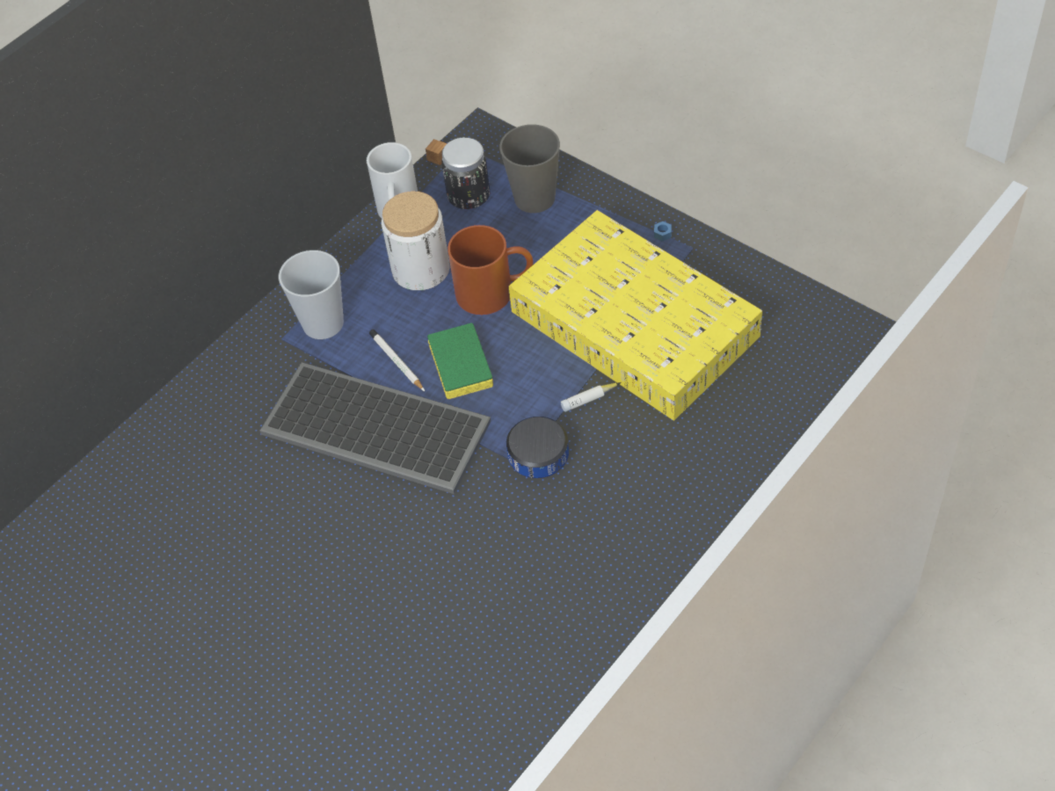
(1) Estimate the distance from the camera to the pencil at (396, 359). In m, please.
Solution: 2.21
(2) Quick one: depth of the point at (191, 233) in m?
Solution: 2.47
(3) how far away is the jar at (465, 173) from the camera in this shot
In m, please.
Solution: 2.32
